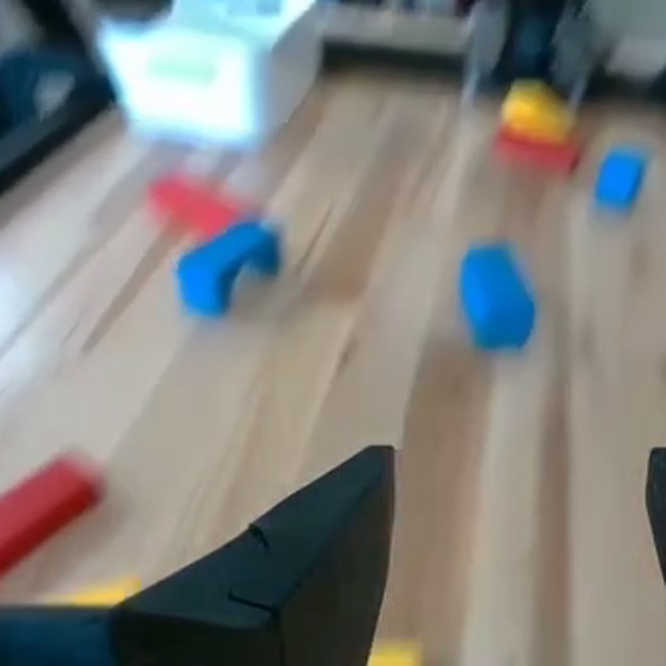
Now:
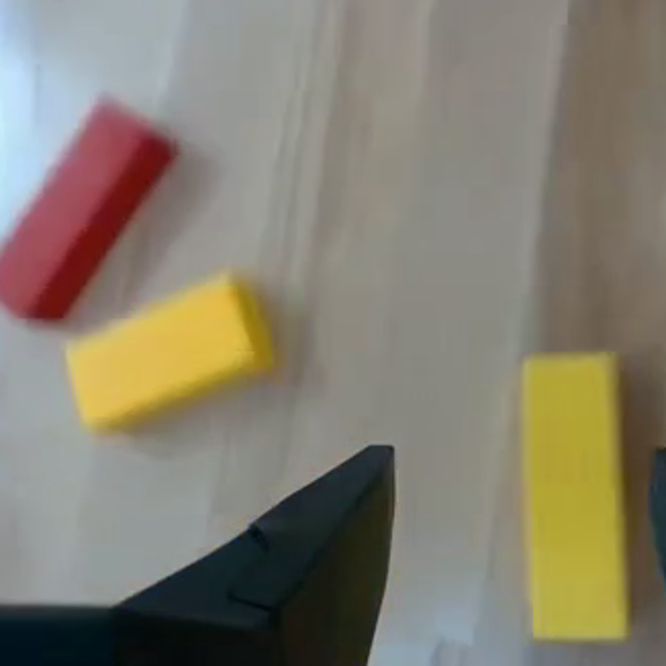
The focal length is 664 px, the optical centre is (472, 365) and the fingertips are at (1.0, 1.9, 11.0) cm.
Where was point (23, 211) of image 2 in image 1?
out of view
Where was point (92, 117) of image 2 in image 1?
[51, 461]
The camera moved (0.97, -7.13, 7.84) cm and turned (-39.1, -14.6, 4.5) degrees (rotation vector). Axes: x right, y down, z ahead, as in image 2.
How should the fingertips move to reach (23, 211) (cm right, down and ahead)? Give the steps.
Match in image 1: out of view, so can't triangulate
Depth by eye ≈ 21.5 cm
Right of the camera ≈ -14.7 cm
Down from the camera ≈ -5.1 cm
From the fingertips = (right, down, depth) − fingertips = (-14.7, -5.1, 21.5) − (1.0, 1.9, 11.0) = (-15.7, -7.0, 10.5) cm
Would closing now pinch that exact spot? no
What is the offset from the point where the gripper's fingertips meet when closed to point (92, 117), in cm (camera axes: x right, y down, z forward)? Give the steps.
Match in image 1: (51, 461)
Lens distortion: small
With the camera's turn undone = (51, 461) rotated by (39.1, 14.6, -4.5) degrees = (217, 14)
Disparity in x = 217 − 92 = 125 px
Pixels from centre = 217 − 472 = -255 px
Depth = (focal length × move right − pixels from centre × move ahead) ÷ disparity = (664 × 0.97 − (-255) × 7.84) ÷ 125 = (644.08 − (-1999.2)) ÷ 125 = 2643.28 ÷ 125 = 21.1 cm
Right of the camera ≈ -12.2 cm
Down from the camera ≈ -8.0 cm
From the fingertips = (right, down, depth) − fingertips = (-12.2, -8.0, 21.1) − (1.0, 1.9, 11.0) = (-13.2, -9.9, 10.1) cm
Would closing now pinch that exact spot? no
